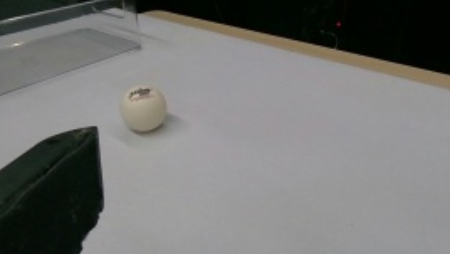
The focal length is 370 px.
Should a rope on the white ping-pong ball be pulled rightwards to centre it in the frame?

yes

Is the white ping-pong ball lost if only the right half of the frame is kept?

yes

